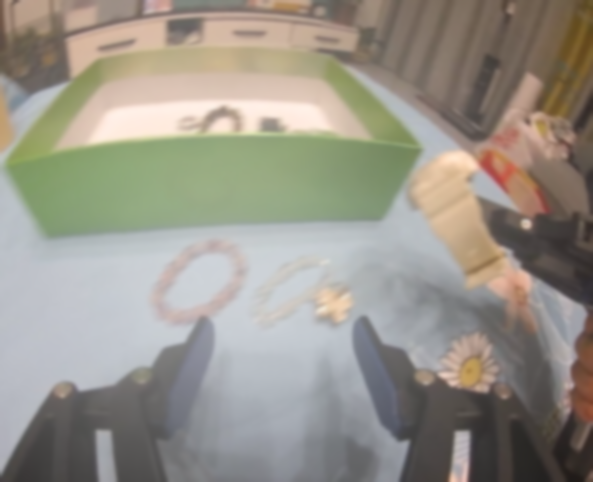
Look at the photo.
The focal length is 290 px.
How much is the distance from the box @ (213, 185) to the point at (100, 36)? 67.0 inches.
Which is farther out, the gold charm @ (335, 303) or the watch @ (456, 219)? The gold charm.
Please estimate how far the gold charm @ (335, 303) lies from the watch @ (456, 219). 3.4 inches.
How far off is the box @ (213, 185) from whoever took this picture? 6.3 inches.
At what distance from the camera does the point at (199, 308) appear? 5.9 inches.
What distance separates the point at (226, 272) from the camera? 6.7 inches.
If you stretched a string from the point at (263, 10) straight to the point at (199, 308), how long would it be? 78.0 inches.
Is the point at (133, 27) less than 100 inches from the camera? Yes.
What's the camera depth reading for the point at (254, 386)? 5.2 inches.
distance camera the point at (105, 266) 6.0 inches.
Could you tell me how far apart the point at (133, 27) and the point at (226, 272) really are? 67.7 inches.
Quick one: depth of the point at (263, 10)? 54.8 inches.
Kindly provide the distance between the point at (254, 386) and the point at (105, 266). 4.6 inches.
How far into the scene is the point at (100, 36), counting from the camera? 38.0 inches.
